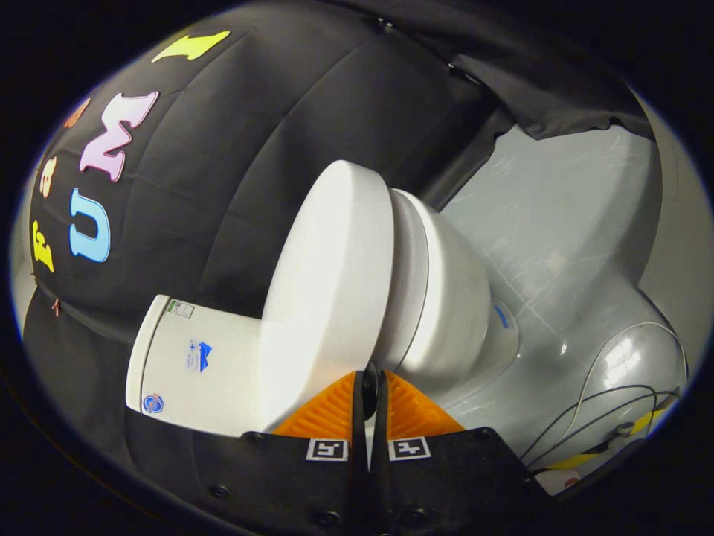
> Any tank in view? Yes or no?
Yes
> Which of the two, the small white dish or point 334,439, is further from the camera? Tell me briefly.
I can't see the small white dish here.
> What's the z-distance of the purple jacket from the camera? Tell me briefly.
The camera can't see the purple jacket from here.
